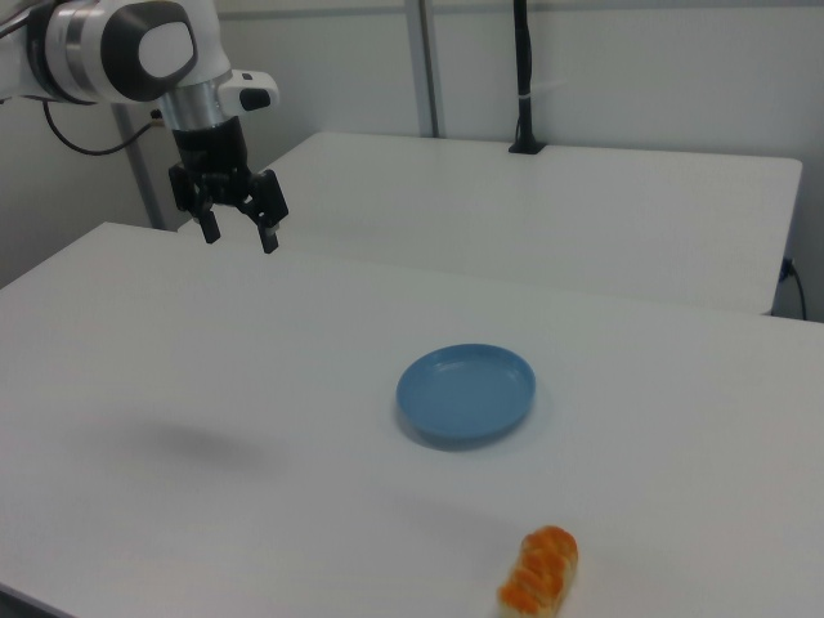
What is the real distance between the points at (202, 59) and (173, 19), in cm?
7.0
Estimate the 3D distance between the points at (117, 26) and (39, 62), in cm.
10.0
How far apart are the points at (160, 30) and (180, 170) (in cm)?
23.3
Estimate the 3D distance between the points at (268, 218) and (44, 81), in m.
0.270
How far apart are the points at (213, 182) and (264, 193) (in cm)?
7.5
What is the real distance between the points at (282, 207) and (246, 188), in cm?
4.7
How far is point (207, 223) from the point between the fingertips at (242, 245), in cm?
5.2
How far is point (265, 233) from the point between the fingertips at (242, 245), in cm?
5.7
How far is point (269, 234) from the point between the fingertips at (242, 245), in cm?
6.1
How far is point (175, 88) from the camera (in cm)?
82.6
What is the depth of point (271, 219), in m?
0.914
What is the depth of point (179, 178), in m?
0.948
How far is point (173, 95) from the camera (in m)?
0.831
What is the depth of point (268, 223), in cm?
92.8
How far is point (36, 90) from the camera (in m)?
0.778
